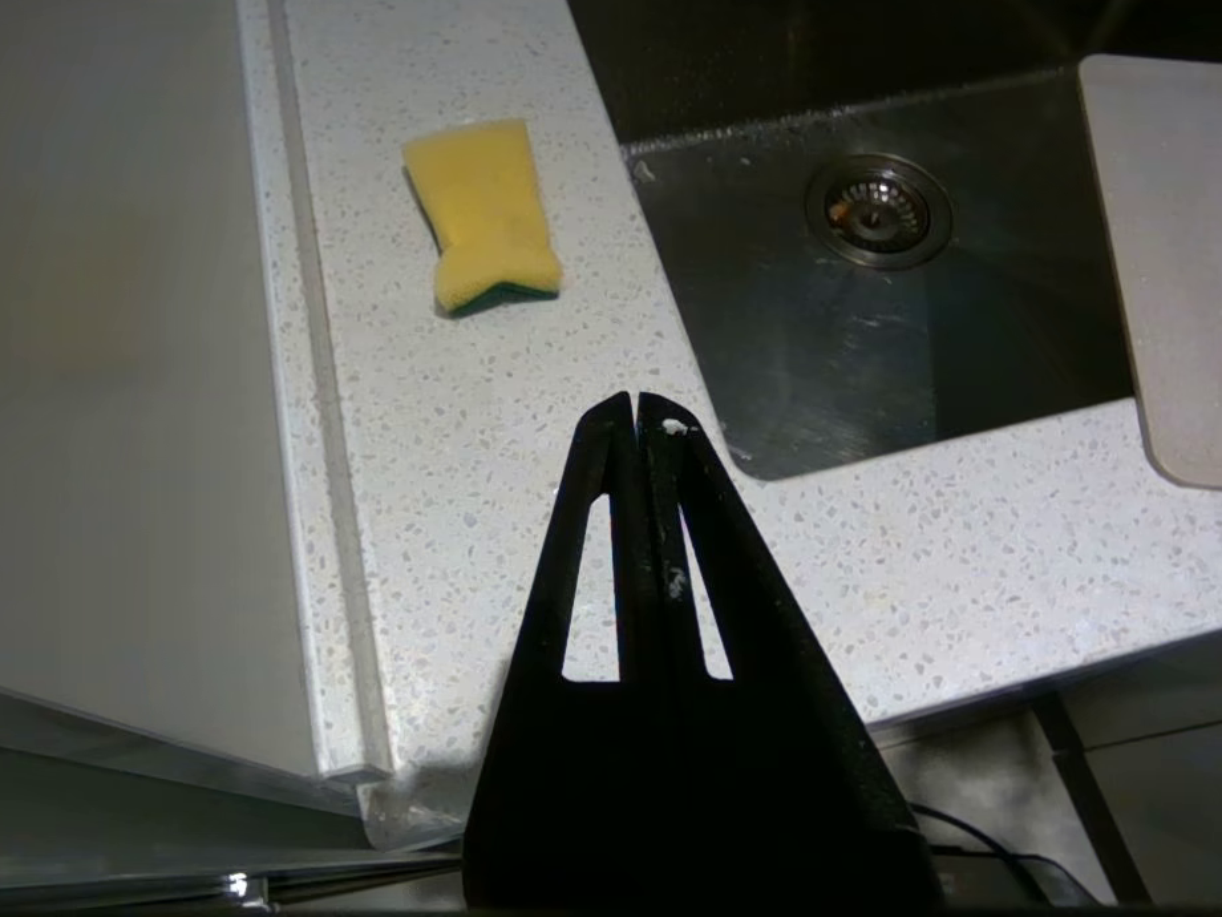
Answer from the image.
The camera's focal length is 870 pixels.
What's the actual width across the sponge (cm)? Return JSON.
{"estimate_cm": 5}
